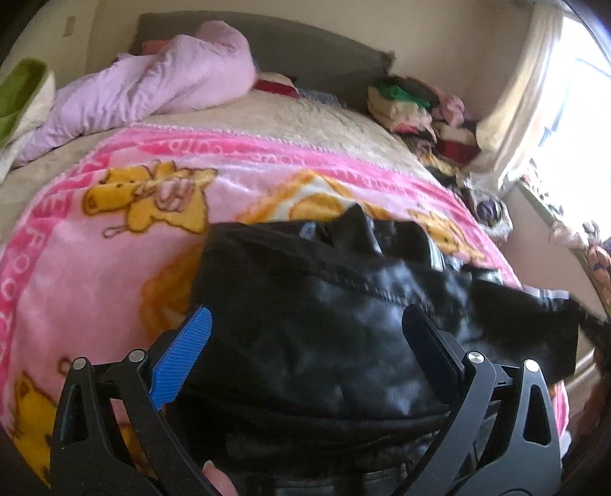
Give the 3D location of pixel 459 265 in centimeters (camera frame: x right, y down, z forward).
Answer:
(28.3, 4.1, 36.4)

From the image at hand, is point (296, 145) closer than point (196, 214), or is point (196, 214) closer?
point (196, 214)

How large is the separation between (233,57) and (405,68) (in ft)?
5.748

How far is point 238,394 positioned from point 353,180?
46.2 cm

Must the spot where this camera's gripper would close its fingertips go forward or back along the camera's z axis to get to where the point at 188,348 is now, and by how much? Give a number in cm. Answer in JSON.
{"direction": "back", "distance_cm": 4.4}

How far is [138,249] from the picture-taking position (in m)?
0.212

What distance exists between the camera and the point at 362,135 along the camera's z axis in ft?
3.211

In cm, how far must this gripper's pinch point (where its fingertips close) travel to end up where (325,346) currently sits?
4.8

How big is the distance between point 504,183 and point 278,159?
1.818 m

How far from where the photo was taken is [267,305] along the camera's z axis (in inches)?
6.66

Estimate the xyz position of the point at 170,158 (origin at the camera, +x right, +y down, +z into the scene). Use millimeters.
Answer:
(-240, -151, 350)

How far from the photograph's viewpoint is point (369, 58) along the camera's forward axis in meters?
1.405

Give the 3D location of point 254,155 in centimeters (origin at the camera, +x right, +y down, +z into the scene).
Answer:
(-10.2, -17.7, 44.3)

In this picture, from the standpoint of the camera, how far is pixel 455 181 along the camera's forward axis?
4.696ft

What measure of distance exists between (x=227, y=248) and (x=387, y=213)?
30.1 centimetres

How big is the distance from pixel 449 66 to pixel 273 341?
270.4 centimetres

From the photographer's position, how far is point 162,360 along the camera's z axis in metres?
0.064

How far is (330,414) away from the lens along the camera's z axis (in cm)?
12.2

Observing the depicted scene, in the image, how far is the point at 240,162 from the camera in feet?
1.323

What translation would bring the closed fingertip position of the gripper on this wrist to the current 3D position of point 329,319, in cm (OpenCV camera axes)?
(1.9, 2.2, 3.9)

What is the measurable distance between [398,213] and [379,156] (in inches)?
16.79

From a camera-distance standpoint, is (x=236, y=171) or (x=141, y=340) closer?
(x=141, y=340)

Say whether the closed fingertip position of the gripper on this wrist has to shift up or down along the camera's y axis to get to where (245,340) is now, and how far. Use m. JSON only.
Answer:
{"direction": "down", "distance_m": 0.031}

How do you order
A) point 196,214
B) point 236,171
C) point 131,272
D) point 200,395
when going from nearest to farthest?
point 200,395 < point 131,272 < point 196,214 < point 236,171

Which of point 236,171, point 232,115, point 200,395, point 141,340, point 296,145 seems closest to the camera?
point 200,395

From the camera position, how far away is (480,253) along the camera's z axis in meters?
0.463

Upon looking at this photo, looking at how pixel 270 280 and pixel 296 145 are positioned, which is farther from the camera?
pixel 296 145
